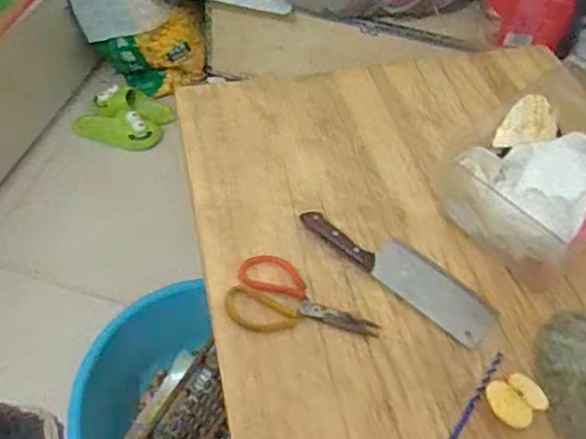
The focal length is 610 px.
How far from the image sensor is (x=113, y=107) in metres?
1.66

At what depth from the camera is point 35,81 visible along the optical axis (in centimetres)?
156.0

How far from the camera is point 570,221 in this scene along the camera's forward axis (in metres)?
0.80

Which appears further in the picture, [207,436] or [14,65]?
[14,65]

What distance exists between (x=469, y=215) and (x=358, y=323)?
242mm

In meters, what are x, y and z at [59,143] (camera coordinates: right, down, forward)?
(-0.627, -0.203, 1.583)

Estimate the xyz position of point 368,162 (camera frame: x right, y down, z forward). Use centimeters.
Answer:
(12.5, -9.6, 100.9)

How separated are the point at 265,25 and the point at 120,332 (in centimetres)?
90.0

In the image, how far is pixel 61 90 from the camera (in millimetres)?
1604

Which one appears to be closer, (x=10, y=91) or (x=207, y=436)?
(x=207, y=436)

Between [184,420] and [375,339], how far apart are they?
53.3 cm

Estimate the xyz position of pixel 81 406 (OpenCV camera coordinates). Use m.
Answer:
(-0.417, 0.366, 1.209)

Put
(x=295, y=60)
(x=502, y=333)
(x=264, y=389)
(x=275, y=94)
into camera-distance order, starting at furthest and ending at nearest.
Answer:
(x=295, y=60)
(x=275, y=94)
(x=502, y=333)
(x=264, y=389)

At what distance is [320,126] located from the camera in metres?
1.03

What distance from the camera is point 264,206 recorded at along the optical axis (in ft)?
3.04

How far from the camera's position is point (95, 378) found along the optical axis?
4.011 ft

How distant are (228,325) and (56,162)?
3.225ft

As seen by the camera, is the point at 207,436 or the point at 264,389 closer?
the point at 264,389

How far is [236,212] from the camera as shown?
0.91 metres

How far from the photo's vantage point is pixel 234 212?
0.91 metres

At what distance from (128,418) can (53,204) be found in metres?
0.60

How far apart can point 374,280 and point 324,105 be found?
0.36m

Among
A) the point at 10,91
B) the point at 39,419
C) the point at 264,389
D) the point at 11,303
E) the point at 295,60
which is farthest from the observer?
the point at 295,60
